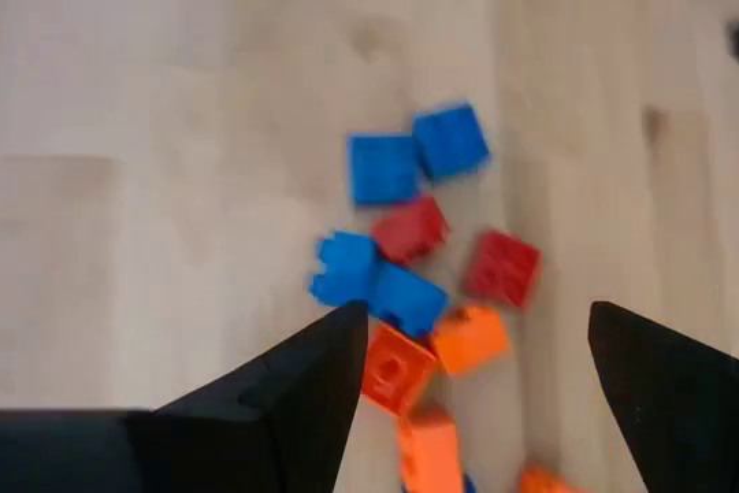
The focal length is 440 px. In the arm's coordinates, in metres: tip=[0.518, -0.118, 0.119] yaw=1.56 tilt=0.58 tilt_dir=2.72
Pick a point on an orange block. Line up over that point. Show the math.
Orange block: pixel (468, 340)
Going straight down, the gripper lands at: (403, 328)
Error right in the picture ~ 0.032 m
Error up in the picture ~ -0.005 m
Picture right, in the arm's axes = (cos(yaw), sin(yaw)) = (cos(1.56), sin(1.56)) = (0.011, 1.000)
Picture up, in the arm's axes = (-sin(yaw), cos(yaw)) = (-1.000, 0.011)
Move = error right * picture right + error up * picture up = 0.032 * (0.011, 1.000) + (-0.005) * (-1.000, 0.011) = (0.005, 0.032) m
Target = tip + move = (0.518, -0.118) + (0.005, 0.032) = (0.523, -0.086) m
Distance to move = sqrt(0.005**2 + 0.032**2) = 0.032 m
Lined up before the move (within 0.02 m)? 0.032 >= 0.02, so no
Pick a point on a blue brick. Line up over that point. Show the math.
Blue brick: pixel (408, 301)
Going straight down, the gripper lands at: (403, 328)
Error right in the picture ~ 0.001 m
Error up in the picture ~ 0.013 m
Picture right, in the arm's axes = (cos(yaw), sin(yaw)) = (cos(1.56), sin(1.56)) = (0.011, 1.000)
Picture up, in the arm's axes = (-sin(yaw), cos(yaw)) = (-1.000, 0.011)
Move = error right * picture right + error up * picture up = 0.001 * (0.011, 1.000) + 0.013 * (-1.000, 0.011) = (-0.013, 0.001) m
Target = tip + move = (0.518, -0.118) + (-0.013, 0.001) = (0.505, -0.117) m
Distance to move = sqrt((-0.013)**2 + 0.001**2) = 0.013 m
Lined up before the move (within 0.02 m)? 0.013 < 0.02, so yes
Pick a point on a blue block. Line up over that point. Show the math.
Blue block: pixel (448, 130)
Going straight down, the gripper lands at: (403, 328)
Error right in the picture ~ 0.022 m
Error up in the picture ~ 0.101 m
Picture right, in the arm's axes = (cos(yaw), sin(yaw)) = (cos(1.56), sin(1.56)) = (0.011, 1.000)
Picture up, in the arm's axes = (-sin(yaw), cos(yaw)) = (-1.000, 0.011)
Move = error right * picture right + error up * picture up = 0.022 * (0.011, 1.000) + 0.101 * (-1.000, 0.011) = (-0.101, 0.023) m
Target = tip + move = (0.518, -0.118) + (-0.101, 0.023) = (0.417, -0.095) m
Distance to move = sqrt((-0.101)**2 + 0.023**2) = 0.104 m
Lined up before the move (within 0.02 m)? 0.104 >= 0.02, so no
